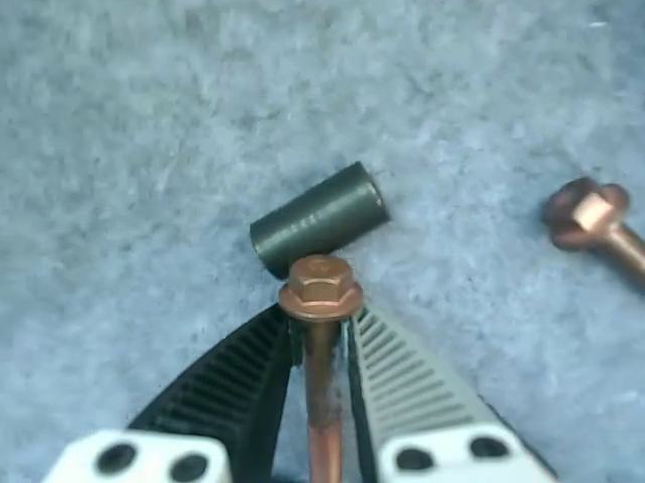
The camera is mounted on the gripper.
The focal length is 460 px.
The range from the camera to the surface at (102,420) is 14.7 centimeters.
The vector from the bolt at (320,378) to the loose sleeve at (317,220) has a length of 4.1 centimeters.
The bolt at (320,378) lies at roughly 11.9 centimeters from the camera.
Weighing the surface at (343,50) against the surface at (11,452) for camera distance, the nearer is the surface at (343,50).
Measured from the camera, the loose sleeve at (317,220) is 11.6 centimeters away.
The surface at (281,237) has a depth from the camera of 11.7 centimeters.
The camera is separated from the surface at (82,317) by 14.0 centimeters.
